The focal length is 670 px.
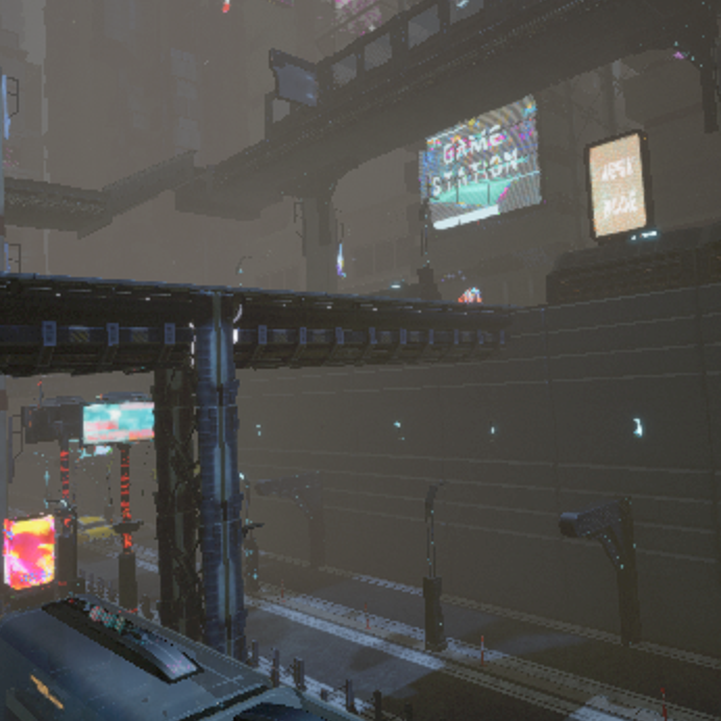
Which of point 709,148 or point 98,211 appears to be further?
point 98,211

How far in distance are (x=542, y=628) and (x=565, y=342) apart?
10613 millimetres

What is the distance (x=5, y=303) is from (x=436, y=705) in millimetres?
15466

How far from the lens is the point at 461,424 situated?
28.8 metres

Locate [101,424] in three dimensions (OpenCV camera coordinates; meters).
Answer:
(-8.77, 2.14, 24.72)

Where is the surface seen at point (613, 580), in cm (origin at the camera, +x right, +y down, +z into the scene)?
(916, 788, 2327)

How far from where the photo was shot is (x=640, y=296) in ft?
71.8

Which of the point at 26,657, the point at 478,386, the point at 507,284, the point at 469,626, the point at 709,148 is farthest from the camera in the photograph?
the point at 507,284

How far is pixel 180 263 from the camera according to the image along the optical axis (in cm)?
8167

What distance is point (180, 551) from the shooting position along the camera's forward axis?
762 inches

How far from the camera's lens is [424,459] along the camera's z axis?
1194 inches

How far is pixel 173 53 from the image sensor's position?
77003 millimetres

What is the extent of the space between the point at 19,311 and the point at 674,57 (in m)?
32.6

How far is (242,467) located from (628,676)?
27390mm

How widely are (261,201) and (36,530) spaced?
97.9 feet

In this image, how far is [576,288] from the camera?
80.0 feet

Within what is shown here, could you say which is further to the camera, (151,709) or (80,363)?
(80,363)

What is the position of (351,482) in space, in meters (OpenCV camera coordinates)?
(-0.26, 6.11, 34.41)

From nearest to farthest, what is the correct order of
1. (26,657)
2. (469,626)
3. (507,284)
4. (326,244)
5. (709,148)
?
(26,657) < (469,626) < (709,148) < (507,284) < (326,244)

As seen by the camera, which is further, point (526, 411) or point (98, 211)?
point (98, 211)

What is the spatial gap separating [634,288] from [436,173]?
23.8 metres

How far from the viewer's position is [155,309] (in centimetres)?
1712

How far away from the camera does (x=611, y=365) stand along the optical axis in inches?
899
